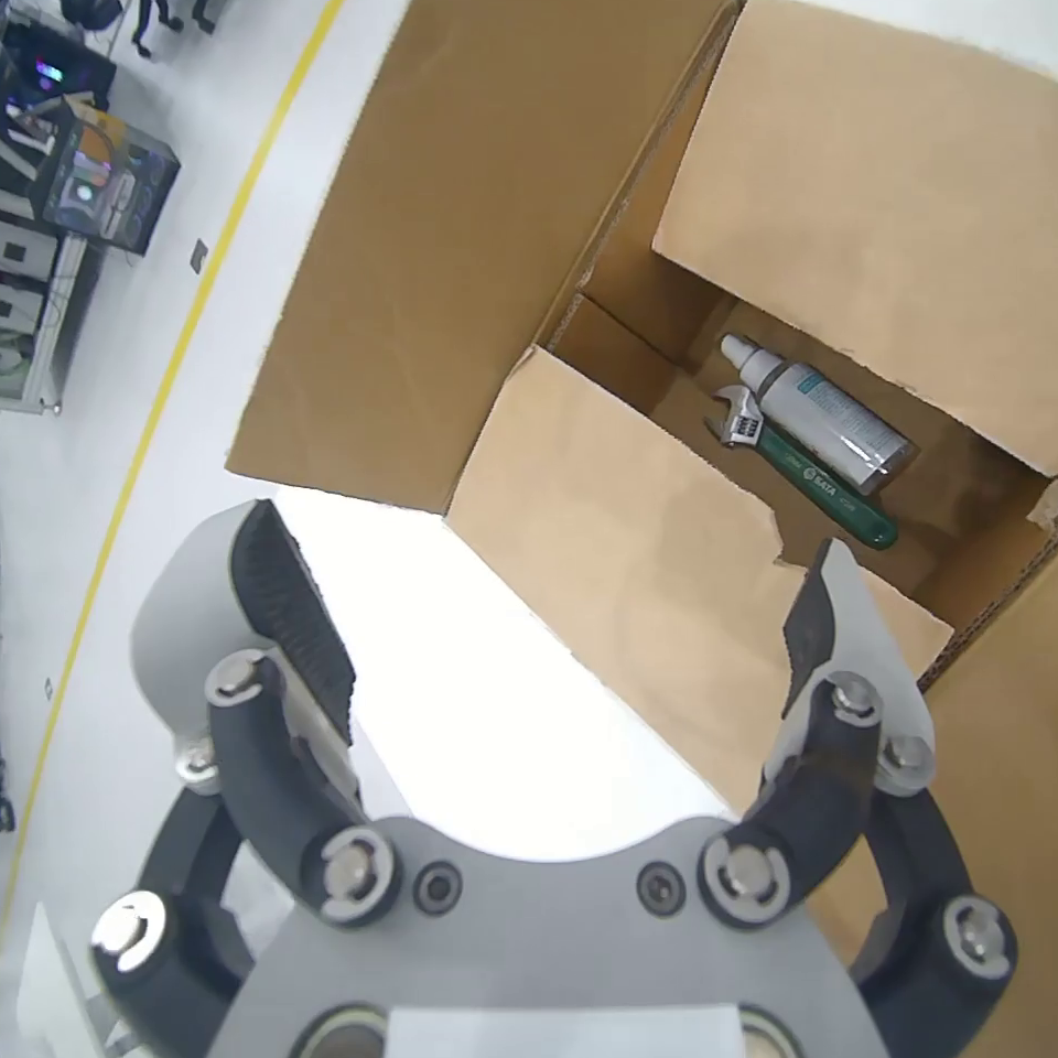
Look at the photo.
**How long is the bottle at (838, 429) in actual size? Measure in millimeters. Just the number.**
145

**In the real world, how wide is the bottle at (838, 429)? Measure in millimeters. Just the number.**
40

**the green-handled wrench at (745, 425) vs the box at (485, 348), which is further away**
green-handled wrench

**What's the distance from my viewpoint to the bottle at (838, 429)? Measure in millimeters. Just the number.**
324

